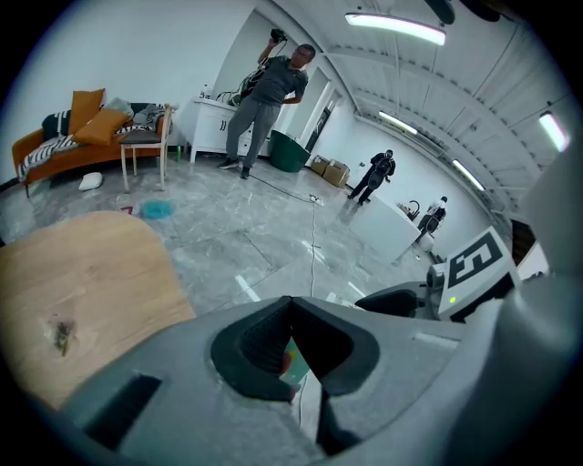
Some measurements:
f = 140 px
What distance separates the point at <285, 156> from the camera? Report lengths in metres. Just the number.
2.49

Is the point at <256, 261> in front of the point at <391, 284>, as seen from the camera?
Yes

How far is the point at <217, 179> from where the picture was taken? Report lengths in metres. Just the number.
1.35

What's the z-distance of the point at <310, 175> from the camera? Report lengths in metres. Just the number.
3.46

Of the point at <348, 111> and the point at <386, 220>, is the latter farther from the camera?
No

Measure the point at <310, 175> to the point at <217, 179>, straight line. Report lengths in metres. Just the number.
2.63

how far is it the point at <256, 261> to the point at <348, 111>
Report lengths in metres. Just the number.
5.44

